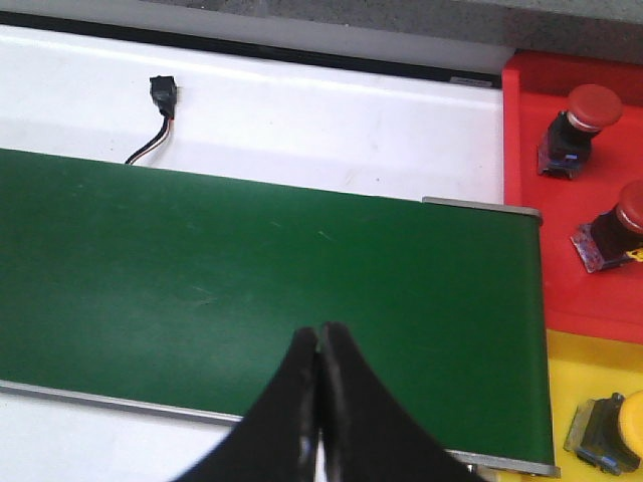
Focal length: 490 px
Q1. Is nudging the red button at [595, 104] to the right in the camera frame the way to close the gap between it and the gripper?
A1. no

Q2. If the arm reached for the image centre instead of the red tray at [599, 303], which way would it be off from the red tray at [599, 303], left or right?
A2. left

